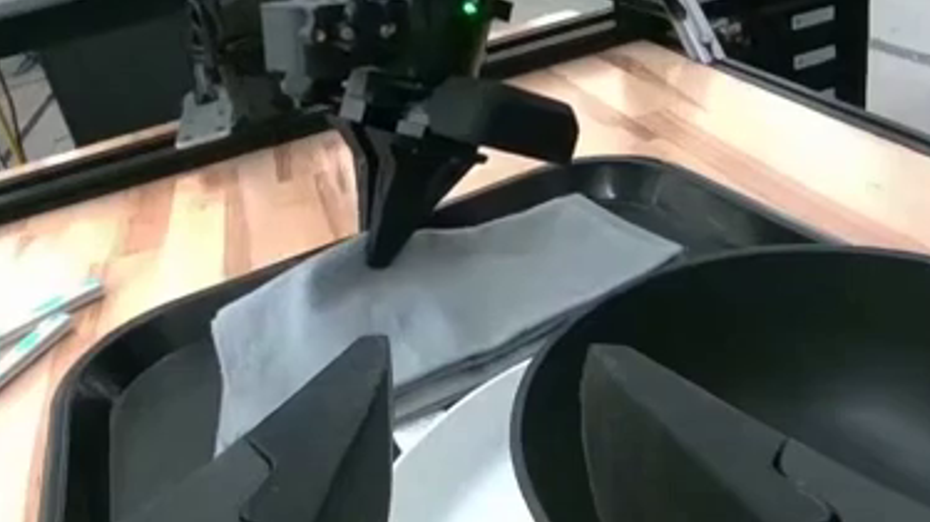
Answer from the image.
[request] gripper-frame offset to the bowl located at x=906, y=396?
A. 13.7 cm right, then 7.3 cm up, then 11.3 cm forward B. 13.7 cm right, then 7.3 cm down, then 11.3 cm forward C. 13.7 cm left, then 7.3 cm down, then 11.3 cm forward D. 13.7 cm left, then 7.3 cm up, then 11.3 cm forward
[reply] B
